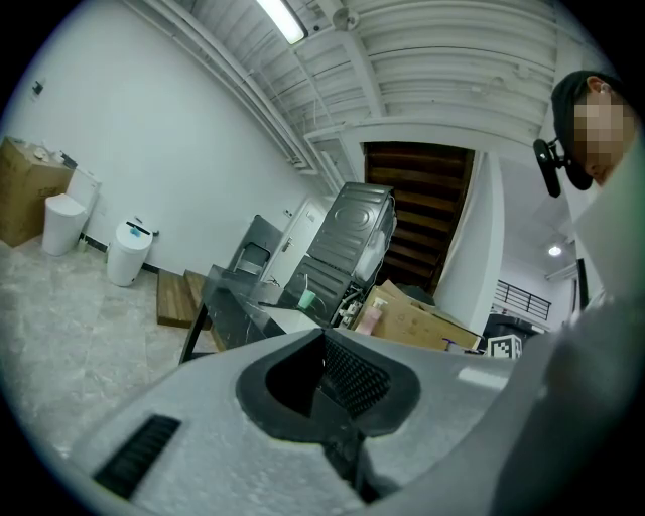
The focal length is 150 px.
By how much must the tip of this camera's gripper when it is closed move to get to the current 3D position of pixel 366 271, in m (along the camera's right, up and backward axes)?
(0.326, -0.071, -1.028)

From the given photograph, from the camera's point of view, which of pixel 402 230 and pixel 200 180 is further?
pixel 402 230

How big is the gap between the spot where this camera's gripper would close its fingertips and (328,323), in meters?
0.70

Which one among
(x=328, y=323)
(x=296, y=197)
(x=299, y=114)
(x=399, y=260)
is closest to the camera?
(x=328, y=323)

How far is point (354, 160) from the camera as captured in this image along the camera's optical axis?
1.94 meters

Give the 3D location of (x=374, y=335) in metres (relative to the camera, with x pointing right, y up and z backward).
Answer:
(0.241, -0.373, -0.644)

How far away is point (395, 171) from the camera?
1.73 m

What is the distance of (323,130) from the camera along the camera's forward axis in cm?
157.4

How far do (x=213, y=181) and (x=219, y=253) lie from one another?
1015 millimetres

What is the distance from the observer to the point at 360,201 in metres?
1.29

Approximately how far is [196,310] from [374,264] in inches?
67.62

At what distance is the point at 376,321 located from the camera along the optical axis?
24.21 inches

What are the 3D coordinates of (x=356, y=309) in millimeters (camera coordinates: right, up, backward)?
(158, -258, -686)

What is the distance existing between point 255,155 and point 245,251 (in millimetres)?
1480

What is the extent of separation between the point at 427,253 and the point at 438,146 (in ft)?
5.04

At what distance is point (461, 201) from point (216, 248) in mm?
3212

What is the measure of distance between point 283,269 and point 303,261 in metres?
1.89

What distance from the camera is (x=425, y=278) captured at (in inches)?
92.11

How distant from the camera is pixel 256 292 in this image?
612 mm

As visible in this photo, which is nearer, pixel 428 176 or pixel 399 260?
pixel 428 176

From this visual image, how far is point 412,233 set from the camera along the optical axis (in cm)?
207.9

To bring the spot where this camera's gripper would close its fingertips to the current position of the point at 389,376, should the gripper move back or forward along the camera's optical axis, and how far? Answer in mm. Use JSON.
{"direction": "back", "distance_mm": 55}

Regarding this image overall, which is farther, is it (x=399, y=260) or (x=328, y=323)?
(x=399, y=260)

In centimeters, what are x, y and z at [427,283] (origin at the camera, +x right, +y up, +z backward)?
(178.0, -48.1, -226.3)

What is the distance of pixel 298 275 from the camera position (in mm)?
1297

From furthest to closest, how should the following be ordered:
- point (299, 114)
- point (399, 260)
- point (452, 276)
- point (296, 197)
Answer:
1. point (296, 197)
2. point (399, 260)
3. point (299, 114)
4. point (452, 276)

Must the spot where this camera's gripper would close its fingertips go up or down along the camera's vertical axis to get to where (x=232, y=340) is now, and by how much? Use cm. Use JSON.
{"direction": "down", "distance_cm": 19.6}
